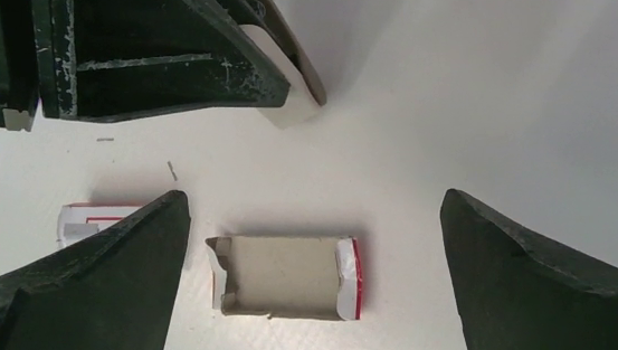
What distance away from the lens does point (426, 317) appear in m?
0.219

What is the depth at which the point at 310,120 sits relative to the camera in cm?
24.4

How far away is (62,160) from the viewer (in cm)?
30.5

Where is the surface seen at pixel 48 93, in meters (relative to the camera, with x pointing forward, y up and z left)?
(0.147, 0.025, 0.080)

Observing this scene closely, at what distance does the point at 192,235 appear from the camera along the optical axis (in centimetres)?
26.6

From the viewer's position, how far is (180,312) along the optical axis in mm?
266

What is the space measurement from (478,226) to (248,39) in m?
0.103

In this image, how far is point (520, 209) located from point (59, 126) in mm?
274

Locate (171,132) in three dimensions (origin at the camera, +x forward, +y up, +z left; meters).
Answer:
(0.275, 0.024, 0.078)

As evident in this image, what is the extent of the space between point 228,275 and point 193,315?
3.2 centimetres

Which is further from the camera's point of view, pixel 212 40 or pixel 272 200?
pixel 272 200

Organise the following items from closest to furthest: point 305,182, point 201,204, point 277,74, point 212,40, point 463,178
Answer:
point 212,40
point 277,74
point 463,178
point 305,182
point 201,204

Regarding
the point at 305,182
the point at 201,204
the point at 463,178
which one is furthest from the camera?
the point at 201,204

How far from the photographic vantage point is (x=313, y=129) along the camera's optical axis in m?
0.243

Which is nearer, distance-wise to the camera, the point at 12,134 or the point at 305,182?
the point at 305,182

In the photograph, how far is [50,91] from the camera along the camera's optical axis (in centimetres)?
14.7

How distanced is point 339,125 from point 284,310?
0.095 metres

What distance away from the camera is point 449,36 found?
0.220m

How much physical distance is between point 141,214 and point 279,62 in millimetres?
100

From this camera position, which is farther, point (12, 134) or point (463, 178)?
point (12, 134)

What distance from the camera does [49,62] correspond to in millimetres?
140

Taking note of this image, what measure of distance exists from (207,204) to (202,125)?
1.71 inches

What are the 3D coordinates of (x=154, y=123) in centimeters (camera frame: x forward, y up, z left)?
(28.0, 3.0, 9.0)
